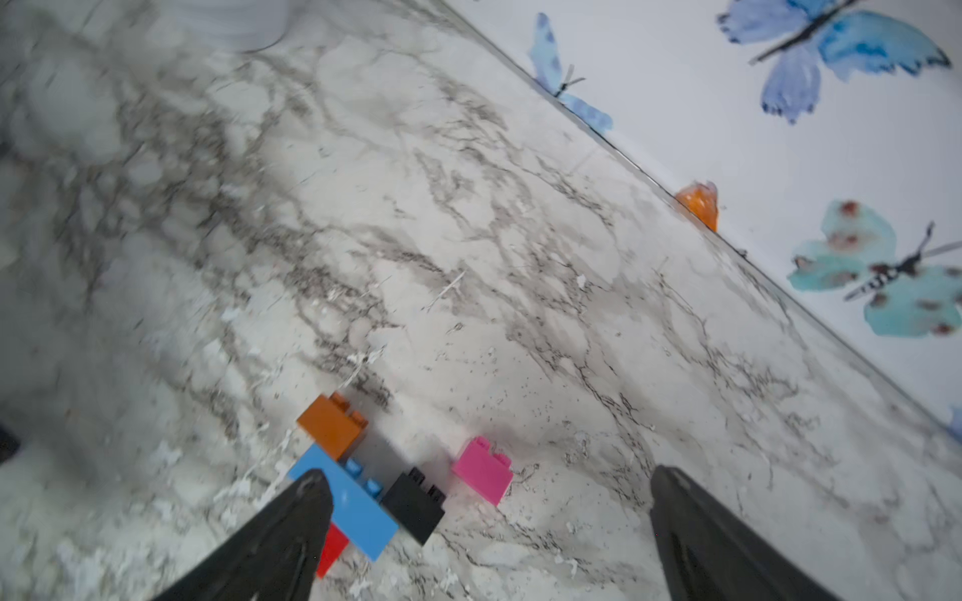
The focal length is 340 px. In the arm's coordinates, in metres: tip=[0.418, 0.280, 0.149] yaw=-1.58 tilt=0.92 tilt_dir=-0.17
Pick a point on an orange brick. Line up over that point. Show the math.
Orange brick: at (335, 426)
Where the gripper would land: (439, 478)
Offset right in the picture ≈ -0.062 m
Offset up in the picture ≈ 0.025 m
Picture right, in the arm's axes = (cos(yaw), sin(yaw)) = (cos(-1.58), sin(-1.58)) = (-0.009, -1.000)
Picture up, in the arm's axes = (-sin(yaw), cos(yaw)) = (1.000, -0.009)
Move = offset right * picture right + offset up * picture up = -0.062 * (-0.009, -1.000) + 0.025 * (1.000, -0.009) = (0.026, 0.062) m
Target = tip + move = (0.418, 0.280) + (0.026, 0.062) = (0.444, 0.342) m
Length of the move = sqrt(0.026^2 + 0.062^2) = 0.067 m
Lined up to begin with (within 0.02 m)? 0.067 >= 0.02, so no
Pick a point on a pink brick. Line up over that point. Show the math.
Pink brick: at (482, 468)
Where the gripper would land: (439, 478)
Offset right in the picture ≈ 0.023 m
Offset up in the picture ≈ 0.006 m
Picture right, in the arm's axes = (cos(yaw), sin(yaw)) = (cos(-1.58), sin(-1.58)) = (-0.009, -1.000)
Picture up, in the arm's axes = (-sin(yaw), cos(yaw)) = (1.000, -0.009)
Move = offset right * picture right + offset up * picture up = 0.023 * (-0.009, -1.000) + 0.006 * (1.000, -0.009) = (0.006, -0.023) m
Target = tip + move = (0.418, 0.280) + (0.006, -0.023) = (0.424, 0.257) m
Length of the move = sqrt(0.006^2 + (-0.023)^2) = 0.024 m
Lined up to begin with (within 0.02 m)? 0.024 >= 0.02, so no
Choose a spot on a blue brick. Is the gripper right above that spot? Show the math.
Blue brick: at (358, 518)
Where the gripper would land: (439, 478)
Offset right in the picture ≈ -0.044 m
Offset up in the picture ≈ -0.016 m
Picture right, in the arm's axes = (cos(yaw), sin(yaw)) = (cos(-1.58), sin(-1.58)) = (-0.009, -1.000)
Picture up, in the arm's axes = (-sin(yaw), cos(yaw)) = (1.000, -0.009)
Move = offset right * picture right + offset up * picture up = -0.044 * (-0.009, -1.000) + (-0.016) * (1.000, -0.009) = (-0.016, 0.044) m
Target = tip + move = (0.418, 0.280) + (-0.016, 0.044) = (0.402, 0.324) m
Length of the move = sqrt((-0.016)^2 + 0.044^2) = 0.047 m
Lined up (within 0.02 m)? 0.047 >= 0.02, so no
